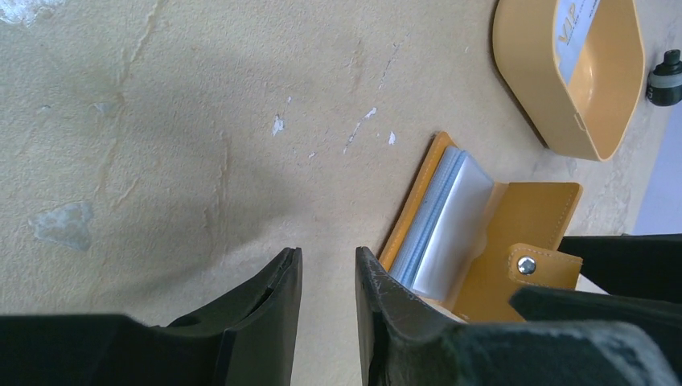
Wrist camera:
* **the spot at pixel <292, 71> depth value:** 151 millimeters.
* **camera-to-spot at pixel <289, 301> distance:** 108 millimeters.
* **the spot at pixel <458, 304> camera distance:** 234 millimeters.
